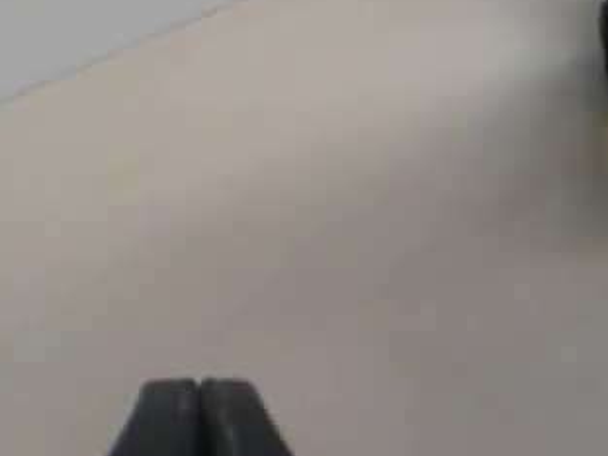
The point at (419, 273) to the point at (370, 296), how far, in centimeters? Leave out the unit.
3.6
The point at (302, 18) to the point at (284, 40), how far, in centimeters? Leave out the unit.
4.1
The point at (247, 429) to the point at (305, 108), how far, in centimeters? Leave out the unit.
63.4
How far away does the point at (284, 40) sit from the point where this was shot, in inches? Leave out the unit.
31.8
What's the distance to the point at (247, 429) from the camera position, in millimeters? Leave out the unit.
102
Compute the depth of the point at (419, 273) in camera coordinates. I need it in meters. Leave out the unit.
0.585
